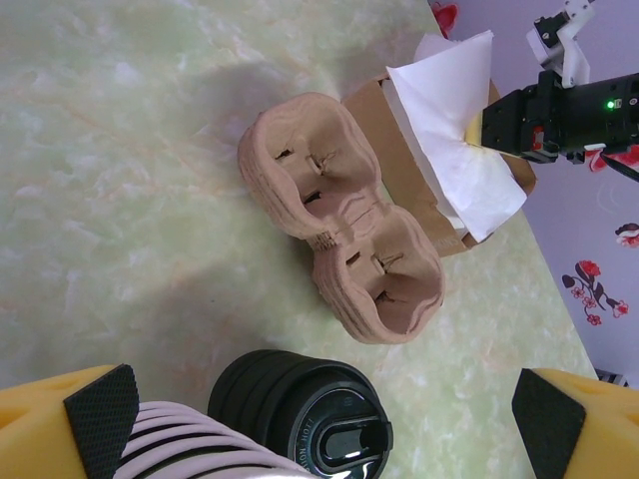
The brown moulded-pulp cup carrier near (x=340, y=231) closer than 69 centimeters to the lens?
Yep

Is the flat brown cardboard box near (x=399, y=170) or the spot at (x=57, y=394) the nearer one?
The spot at (x=57, y=394)

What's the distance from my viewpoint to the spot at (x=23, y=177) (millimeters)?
262 millimeters

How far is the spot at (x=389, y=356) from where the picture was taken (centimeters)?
39.5 centimeters

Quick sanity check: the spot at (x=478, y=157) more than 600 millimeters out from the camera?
Nope

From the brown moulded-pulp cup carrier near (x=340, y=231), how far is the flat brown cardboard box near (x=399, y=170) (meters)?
0.141 meters

